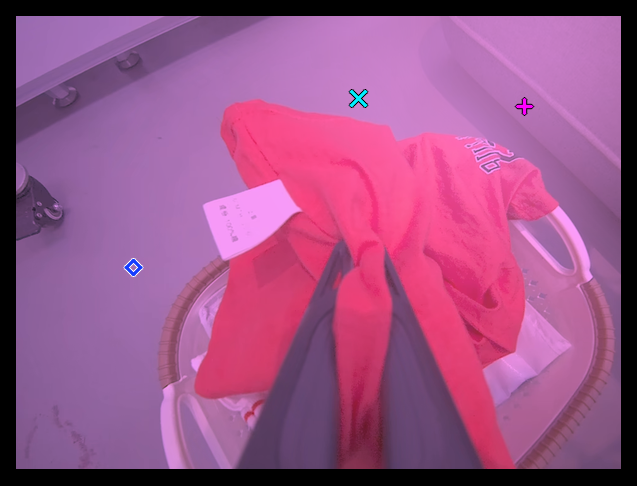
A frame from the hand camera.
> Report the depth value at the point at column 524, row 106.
34.3 cm
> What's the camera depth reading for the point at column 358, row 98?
45.7 cm
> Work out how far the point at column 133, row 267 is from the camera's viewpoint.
40.3 cm
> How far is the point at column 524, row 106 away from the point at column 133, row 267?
52.2 cm
